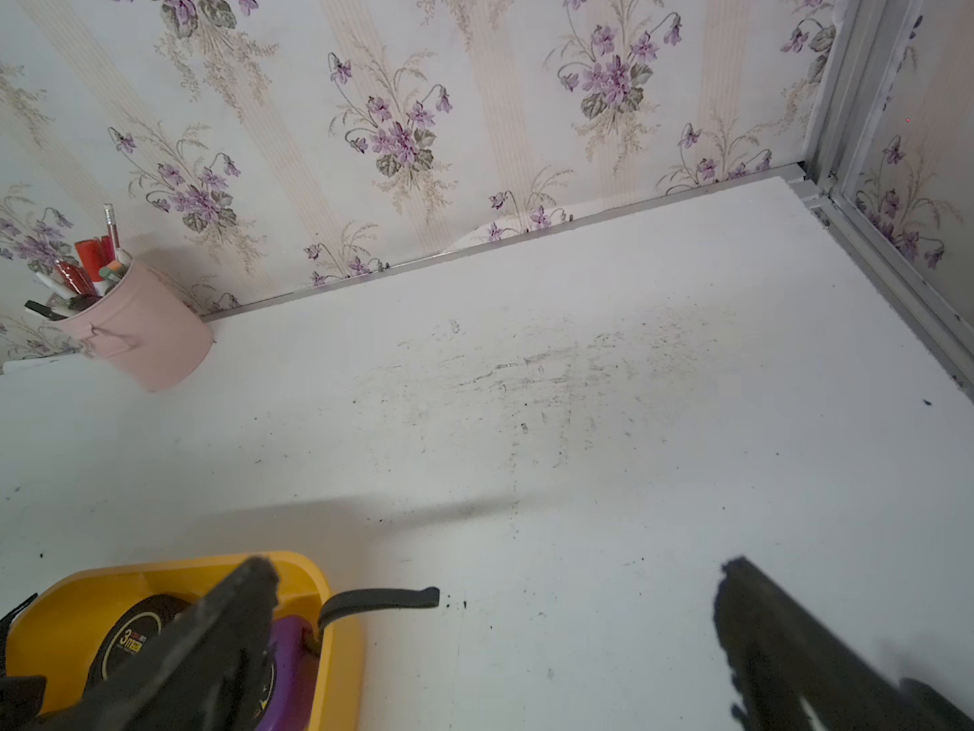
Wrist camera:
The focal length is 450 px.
1. How far past the fingertips, in the pointing direction, is the box @ (67,616), in millimetres? Number only.
140
2. State the lateral offset of the box @ (67,616) with respect to the gripper tips. In millimetres, please. Number only. Use signs: + is right.
-306
3. Vertically, in the tool's frame, how far is it from the tool tip's line to the box @ (67,616), in millimetres? Number only. Positive means up.
-235
